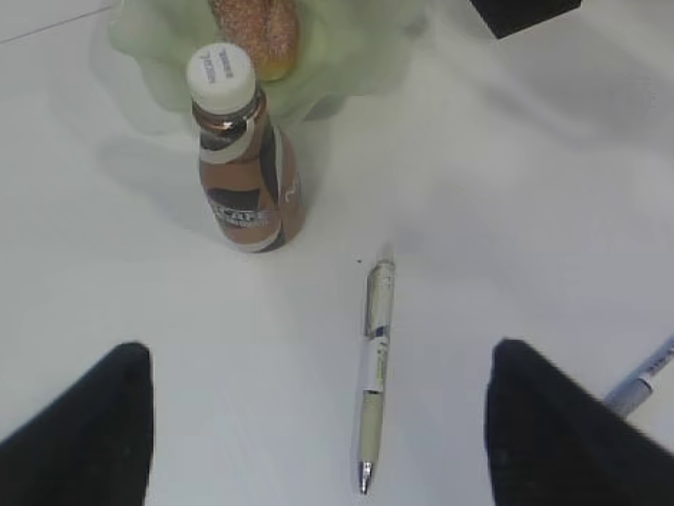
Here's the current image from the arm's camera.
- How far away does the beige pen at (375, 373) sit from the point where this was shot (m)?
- 0.422 m, roughly.
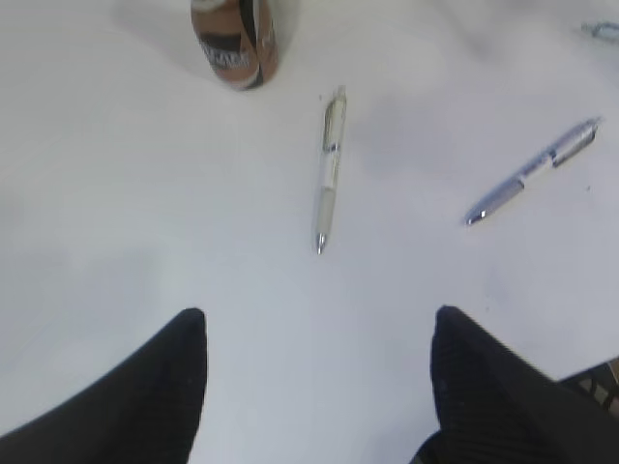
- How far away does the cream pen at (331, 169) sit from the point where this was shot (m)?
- 0.387 m, roughly.
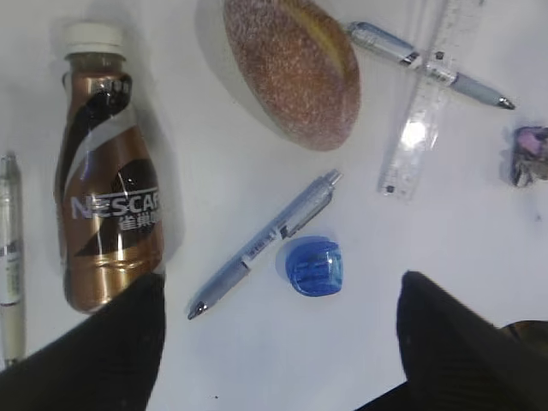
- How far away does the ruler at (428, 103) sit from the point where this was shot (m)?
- 0.302 m, roughly.
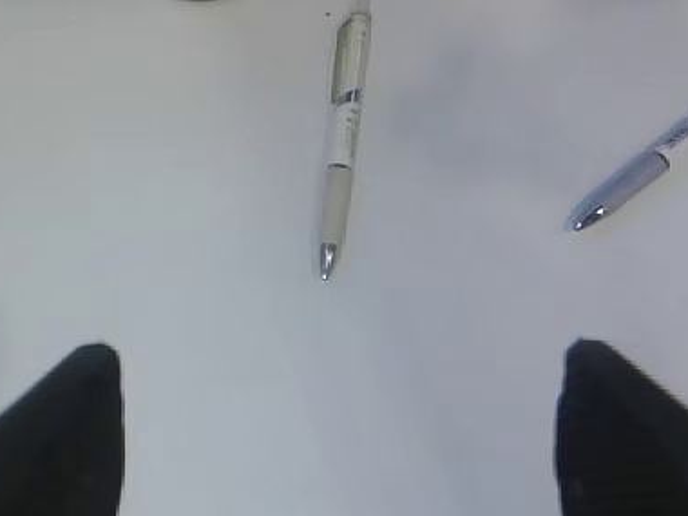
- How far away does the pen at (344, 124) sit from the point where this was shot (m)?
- 0.425 m, roughly.
